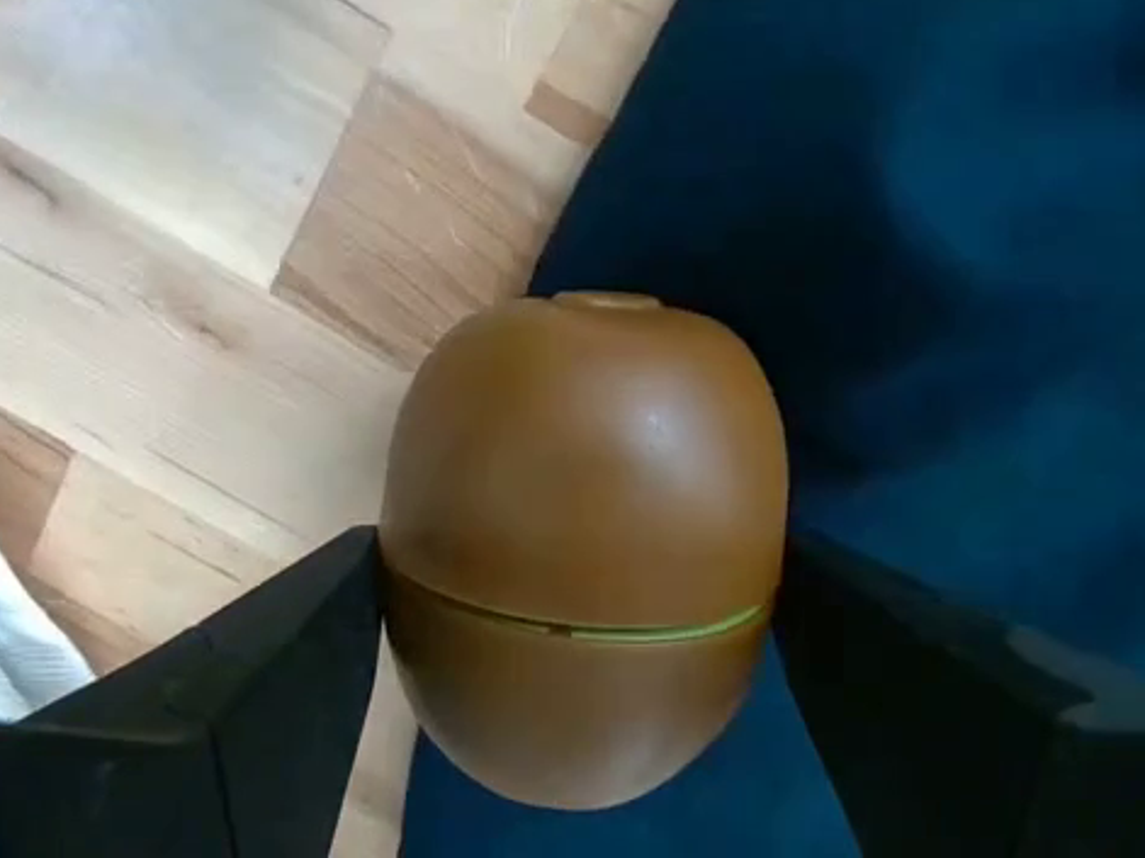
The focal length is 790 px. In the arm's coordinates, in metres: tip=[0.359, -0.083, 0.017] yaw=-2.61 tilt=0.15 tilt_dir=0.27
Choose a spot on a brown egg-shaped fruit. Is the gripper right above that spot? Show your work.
Brown egg-shaped fruit: pixel (589, 555)
Going straight down, the gripper lands at: (584, 557)
Gap right in the picture ~ 0.001 m
Gap up in the picture ~ 0.012 m
Picture right, in the arm's axes = (cos(yaw), sin(yaw)) = (cos(-2.61), sin(-2.61)) = (-0.862, -0.507)
Picture up, in the arm's axes = (-sin(yaw), cos(yaw)) = (0.507, -0.862)
Move = gap right * picture right + gap up * picture up = 0.001 * (-0.862, -0.507) + 0.012 * (0.507, -0.862) = (0.005, -0.011) m
Goal = tip + move = (0.359, -0.083) + (0.005, -0.011) = (0.364, -0.094) m
Distance to move = sqrt(0.005**2 + (-0.011)**2) = 0.012 m
Lined up (within 0.02 m)? 0.012 < 0.02, so yes
